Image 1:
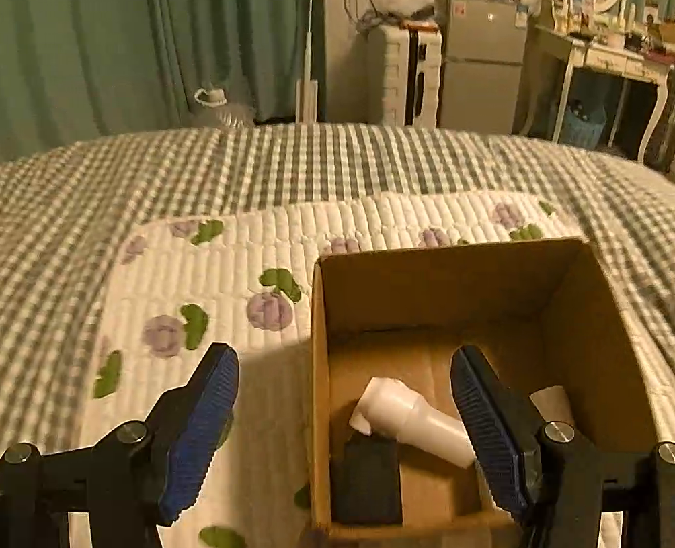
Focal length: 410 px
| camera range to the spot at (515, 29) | 1546mm. |
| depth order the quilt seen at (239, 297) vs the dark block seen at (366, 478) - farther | The quilt. |
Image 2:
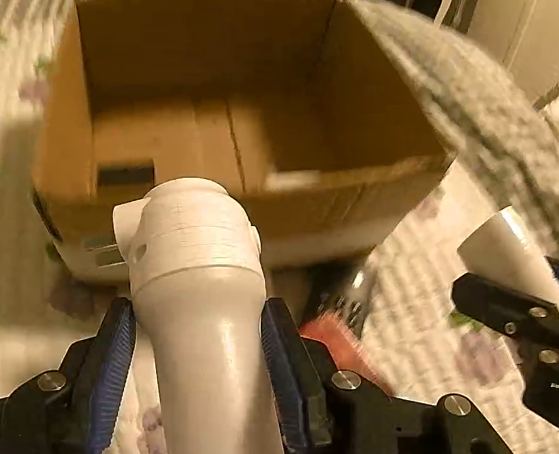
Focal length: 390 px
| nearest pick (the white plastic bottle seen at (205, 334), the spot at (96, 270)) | The white plastic bottle seen at (205, 334). |
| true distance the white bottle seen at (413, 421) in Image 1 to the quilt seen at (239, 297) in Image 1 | 202mm. |
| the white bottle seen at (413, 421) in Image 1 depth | 284mm. |
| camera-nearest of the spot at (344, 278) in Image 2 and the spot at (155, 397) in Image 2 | The spot at (155, 397) in Image 2. |
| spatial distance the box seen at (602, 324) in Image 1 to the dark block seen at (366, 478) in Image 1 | 205mm. |
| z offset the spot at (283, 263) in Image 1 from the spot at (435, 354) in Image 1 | 68mm. |
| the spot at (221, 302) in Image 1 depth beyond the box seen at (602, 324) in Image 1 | 120mm. |
